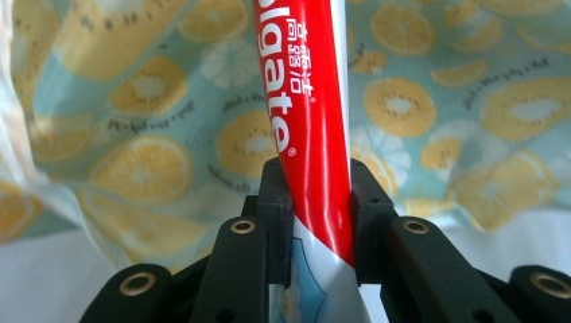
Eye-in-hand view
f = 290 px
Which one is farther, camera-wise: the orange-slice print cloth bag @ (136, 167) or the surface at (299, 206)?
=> orange-slice print cloth bag @ (136, 167)
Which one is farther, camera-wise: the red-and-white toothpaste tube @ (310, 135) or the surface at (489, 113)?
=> surface at (489, 113)
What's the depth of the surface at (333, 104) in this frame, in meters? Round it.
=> 0.08
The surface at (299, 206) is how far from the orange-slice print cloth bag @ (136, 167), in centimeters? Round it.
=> 11
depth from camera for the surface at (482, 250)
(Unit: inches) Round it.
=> 6
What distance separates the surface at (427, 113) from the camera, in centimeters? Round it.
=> 19
